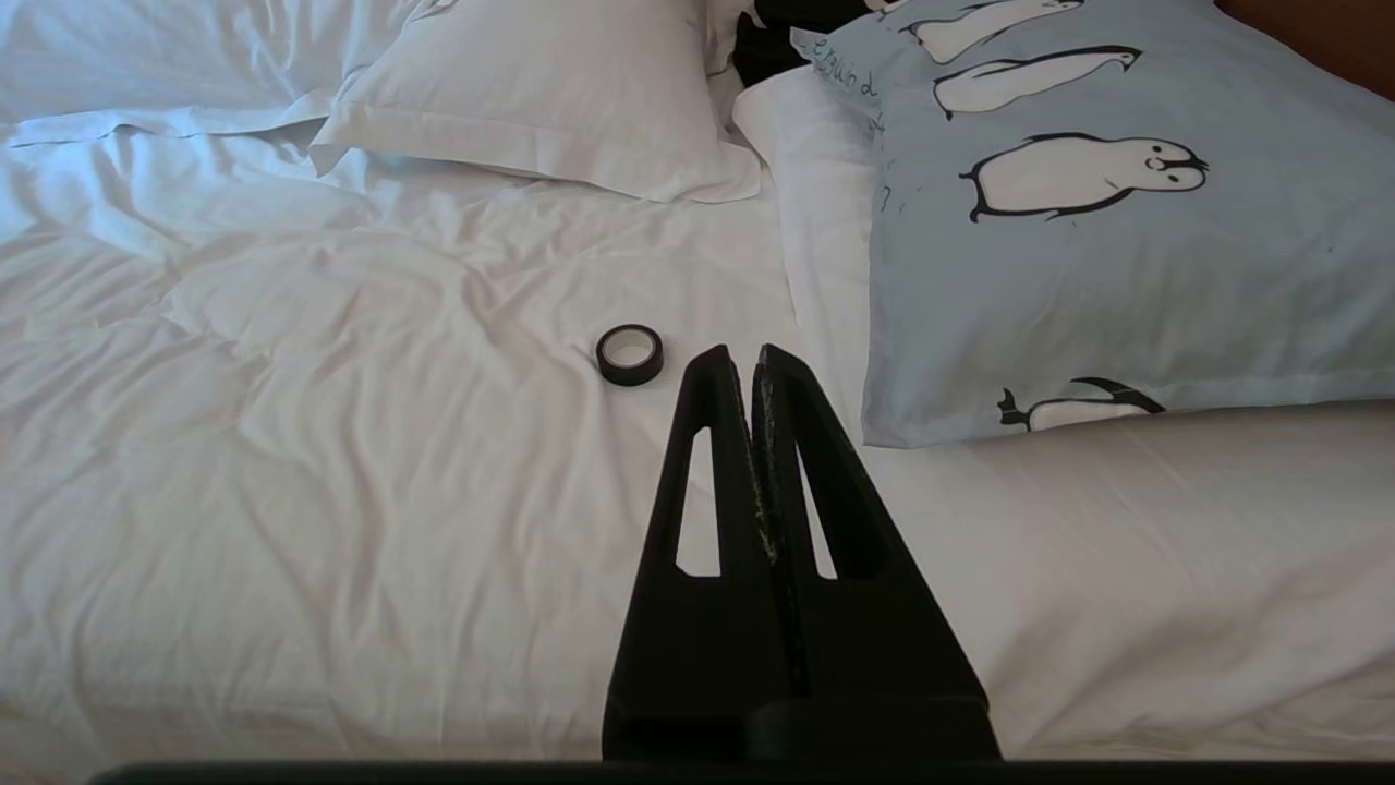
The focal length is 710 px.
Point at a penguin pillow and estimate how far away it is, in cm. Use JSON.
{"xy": [1136, 205], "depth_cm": 36.8}
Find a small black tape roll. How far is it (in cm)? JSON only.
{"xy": [627, 336], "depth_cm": 59.5}
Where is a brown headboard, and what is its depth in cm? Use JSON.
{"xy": [1334, 41], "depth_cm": 55.6}
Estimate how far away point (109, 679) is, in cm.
40.5
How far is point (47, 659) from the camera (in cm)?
40.8
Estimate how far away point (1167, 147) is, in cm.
38.2
